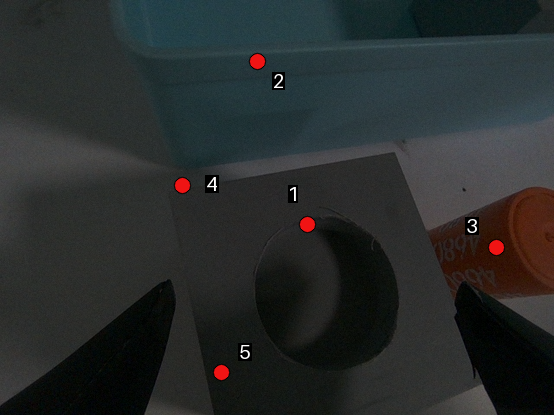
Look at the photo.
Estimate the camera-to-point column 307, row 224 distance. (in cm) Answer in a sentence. The depth of point column 307, row 224 is 12.2 cm.
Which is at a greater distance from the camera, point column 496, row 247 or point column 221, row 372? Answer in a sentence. Comparing how far point column 496, row 247 and point column 221, row 372 are from the camera, the farther is point column 496, row 247.
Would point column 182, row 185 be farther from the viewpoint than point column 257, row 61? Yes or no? yes
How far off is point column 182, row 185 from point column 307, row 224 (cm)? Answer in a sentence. The 3D distance between point column 307, row 224 and point column 182, row 185 comes to 10.4 cm.
